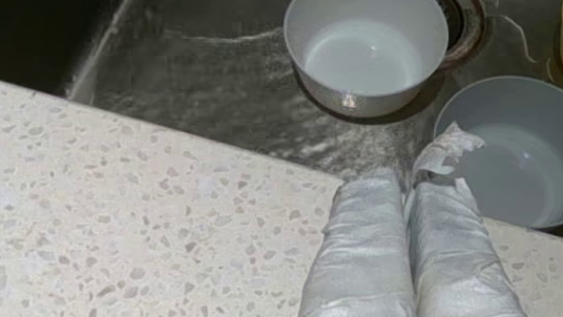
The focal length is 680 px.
Looking at the spot at x=205, y=295 and the spot at x=556, y=130, what sits nearer the lens is the spot at x=205, y=295.
Compared with the spot at x=222, y=296, the spot at x=253, y=51 is farther from the lens by 323 millimeters.
A straight line from the spot at x=556, y=130 to the spot at x=205, y=295 would be 351 millimeters long.
The picture puts the spot at x=70, y=302 at a depth of 226 millimeters.
The spot at x=99, y=185 is at a depth of 248 millimeters.
Straight-line distance, the spot at x=70, y=302 to the spot at x=222, y=296: 50 millimeters.
The spot at x=197, y=212 is at a depth of 241 millimeters.
The distance from the spot at x=253, y=51 to the spot at x=197, y=212 is 323 millimeters.
